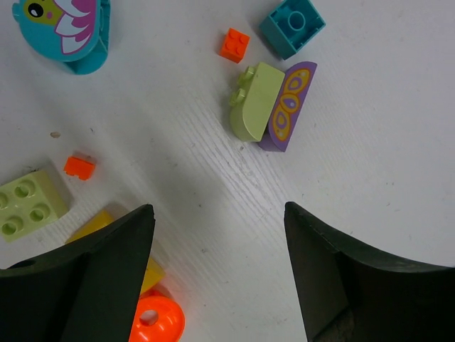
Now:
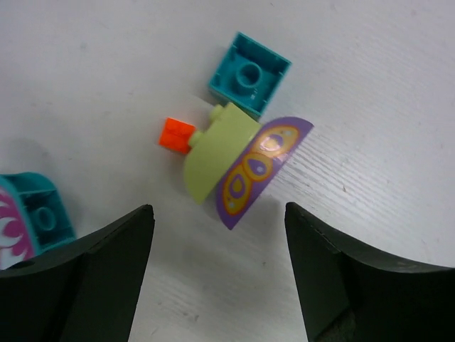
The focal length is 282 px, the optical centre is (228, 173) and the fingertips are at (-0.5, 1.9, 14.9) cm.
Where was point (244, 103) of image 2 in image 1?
[289, 40]
